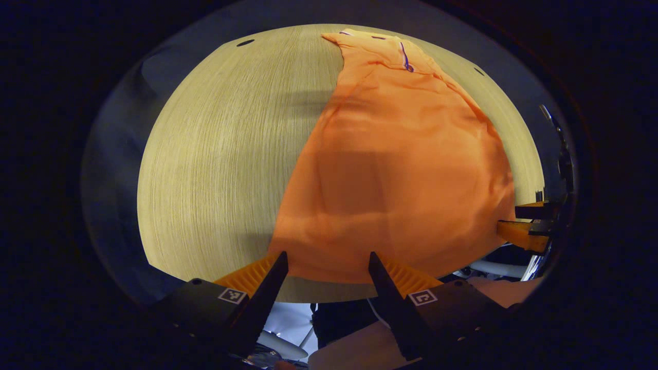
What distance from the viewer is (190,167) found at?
0.160 m

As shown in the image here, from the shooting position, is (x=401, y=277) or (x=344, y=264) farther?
(x=344, y=264)

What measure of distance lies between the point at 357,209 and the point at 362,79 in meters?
0.196

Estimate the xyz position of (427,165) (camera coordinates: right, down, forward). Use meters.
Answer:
(0.117, -0.031, 0.168)

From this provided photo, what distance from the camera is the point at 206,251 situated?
5.74 inches

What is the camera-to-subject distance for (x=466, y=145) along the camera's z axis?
0.567ft

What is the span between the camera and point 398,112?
17.1 cm

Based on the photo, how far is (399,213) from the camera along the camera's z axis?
161mm

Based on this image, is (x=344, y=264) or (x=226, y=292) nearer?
(x=226, y=292)

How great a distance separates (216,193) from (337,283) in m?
0.179

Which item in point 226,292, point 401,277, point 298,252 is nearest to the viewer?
point 226,292

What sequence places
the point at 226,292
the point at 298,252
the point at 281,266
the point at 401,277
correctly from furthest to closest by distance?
the point at 298,252, the point at 281,266, the point at 401,277, the point at 226,292

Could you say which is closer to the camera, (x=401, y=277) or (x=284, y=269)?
(x=401, y=277)

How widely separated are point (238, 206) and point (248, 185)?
28 mm

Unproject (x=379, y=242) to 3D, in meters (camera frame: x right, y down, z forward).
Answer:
(0.053, 0.065, 0.157)

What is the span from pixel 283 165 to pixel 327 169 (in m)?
0.046

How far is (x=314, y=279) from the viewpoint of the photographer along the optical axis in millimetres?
154

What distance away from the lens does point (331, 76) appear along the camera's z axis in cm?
18.6

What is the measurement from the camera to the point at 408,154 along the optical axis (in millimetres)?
167

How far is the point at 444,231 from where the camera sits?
0.522ft

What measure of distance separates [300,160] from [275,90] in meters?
0.128

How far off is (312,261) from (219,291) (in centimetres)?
10.4

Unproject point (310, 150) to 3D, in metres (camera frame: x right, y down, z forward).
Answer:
(-0.019, -0.045, 0.167)
